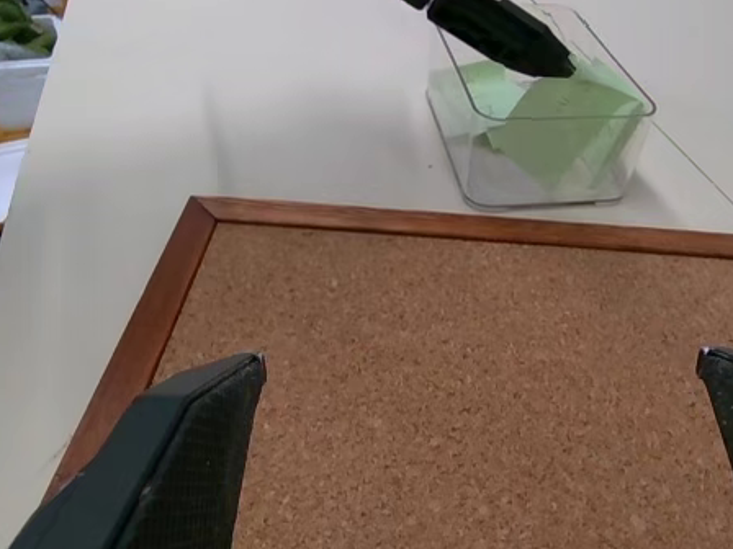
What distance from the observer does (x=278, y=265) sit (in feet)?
0.993

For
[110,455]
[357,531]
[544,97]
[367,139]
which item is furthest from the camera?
[367,139]

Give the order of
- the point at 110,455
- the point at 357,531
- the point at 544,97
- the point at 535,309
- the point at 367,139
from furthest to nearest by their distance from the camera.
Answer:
the point at 367,139 > the point at 544,97 > the point at 535,309 > the point at 357,531 > the point at 110,455

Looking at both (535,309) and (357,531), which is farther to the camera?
(535,309)

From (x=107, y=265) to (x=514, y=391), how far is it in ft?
0.637

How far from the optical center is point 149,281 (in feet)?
0.964

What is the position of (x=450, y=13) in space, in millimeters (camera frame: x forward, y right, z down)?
(316, 41, -127)

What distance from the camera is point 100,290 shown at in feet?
0.964

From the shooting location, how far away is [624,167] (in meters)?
0.351

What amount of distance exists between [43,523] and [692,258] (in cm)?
31.9

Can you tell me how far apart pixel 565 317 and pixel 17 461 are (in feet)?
0.729

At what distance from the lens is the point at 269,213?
33.4 cm

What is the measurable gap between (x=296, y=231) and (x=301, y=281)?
3.8 cm

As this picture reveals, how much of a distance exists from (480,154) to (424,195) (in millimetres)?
37

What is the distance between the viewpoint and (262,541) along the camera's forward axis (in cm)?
20.1

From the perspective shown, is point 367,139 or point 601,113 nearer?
point 601,113

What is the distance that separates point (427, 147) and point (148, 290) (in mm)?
184

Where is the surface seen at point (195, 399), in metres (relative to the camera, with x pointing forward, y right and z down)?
(0.078, -0.020, 0.015)

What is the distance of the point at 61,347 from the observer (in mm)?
270

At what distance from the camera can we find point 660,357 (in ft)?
0.852

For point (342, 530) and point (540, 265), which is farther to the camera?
point (540, 265)

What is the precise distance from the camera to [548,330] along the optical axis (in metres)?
0.271

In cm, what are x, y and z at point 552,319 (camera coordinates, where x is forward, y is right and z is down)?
(27.7, 8.2, 2.0)
